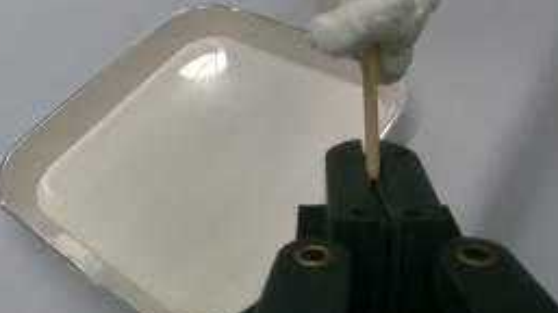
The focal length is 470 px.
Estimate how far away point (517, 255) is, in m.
0.176
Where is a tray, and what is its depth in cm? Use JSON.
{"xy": [185, 185], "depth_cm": 21.5}
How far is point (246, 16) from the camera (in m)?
0.260
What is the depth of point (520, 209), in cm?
18.8
